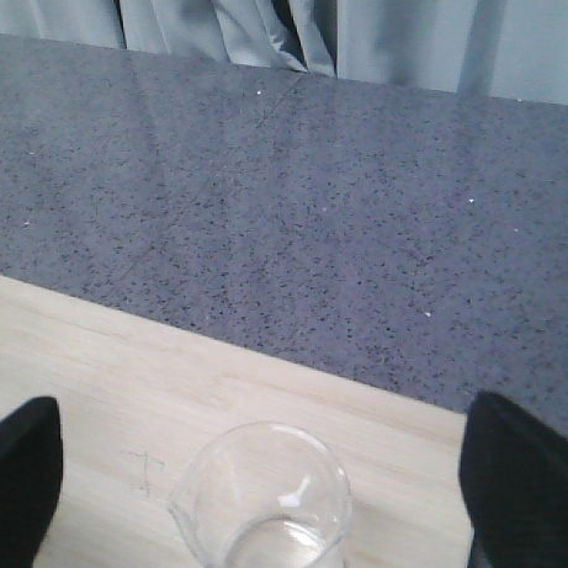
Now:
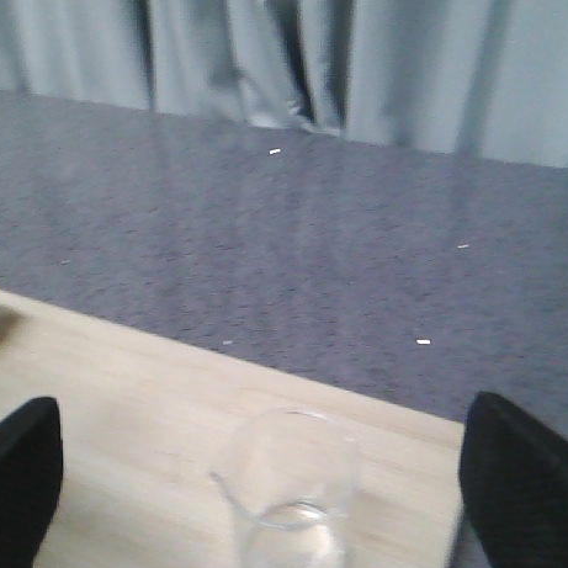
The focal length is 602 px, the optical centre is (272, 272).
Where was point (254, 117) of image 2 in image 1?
[235, 54]
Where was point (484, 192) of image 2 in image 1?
[495, 137]
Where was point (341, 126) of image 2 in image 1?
[331, 62]
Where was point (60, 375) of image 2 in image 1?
[14, 362]
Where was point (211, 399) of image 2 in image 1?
[186, 389]
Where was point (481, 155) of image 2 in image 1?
[489, 94]
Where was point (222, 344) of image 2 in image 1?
[200, 319]
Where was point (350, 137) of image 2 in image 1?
[341, 75]
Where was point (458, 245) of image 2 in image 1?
[466, 199]
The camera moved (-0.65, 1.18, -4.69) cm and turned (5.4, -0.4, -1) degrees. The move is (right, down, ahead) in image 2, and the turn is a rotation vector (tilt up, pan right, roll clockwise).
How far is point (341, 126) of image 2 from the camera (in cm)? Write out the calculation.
Same point in image 1: (331, 62)
Lens distortion: small
Without the rotation = (331, 62) rotated by (-5.4, 0.4, 1) degrees = (337, 125)
Shift in x = 337 - 341 = -4 px, too small to triangulate
Depth ≈ 60.6 cm
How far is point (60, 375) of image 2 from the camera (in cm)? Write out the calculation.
Same point in image 1: (14, 362)
Lens distortion: small
Without the rotation = (14, 362) rotated by (-5.4, 0.4, 1) degrees = (12, 416)
Shift in x = 12 - 60 = -48 px
Pixels from centre = 12 - 272 = -260 px
Depth = (focal length · move right - pixels from centre · move ahead) / shift = (602 · (-0.65) - (-260) · (-4.69)) / (-48) = (-391.3 - 1219.4) / (-48) = -1610.7 / (-48) = 33.6 cm
